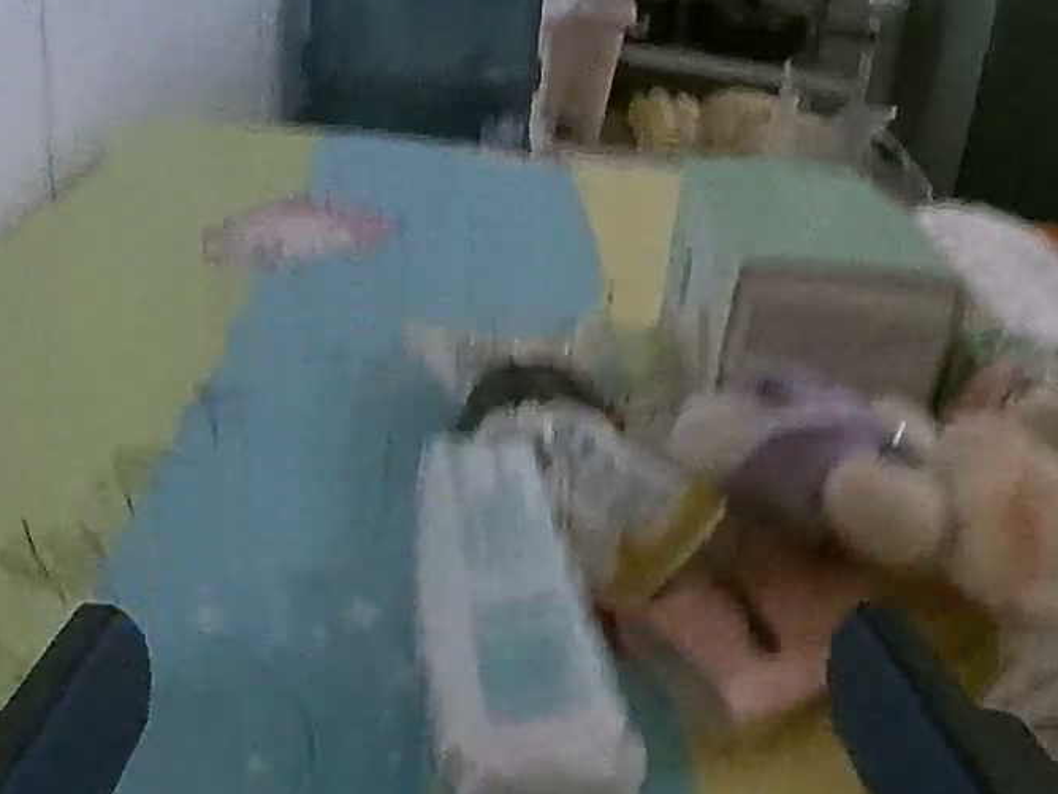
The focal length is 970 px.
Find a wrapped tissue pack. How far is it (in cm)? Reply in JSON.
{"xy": [520, 668], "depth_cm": 13.5}
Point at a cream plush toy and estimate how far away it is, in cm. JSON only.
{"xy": [963, 493], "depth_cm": 18.3}
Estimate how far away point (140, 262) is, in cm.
35.6
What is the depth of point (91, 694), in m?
0.091
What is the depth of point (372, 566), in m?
0.223
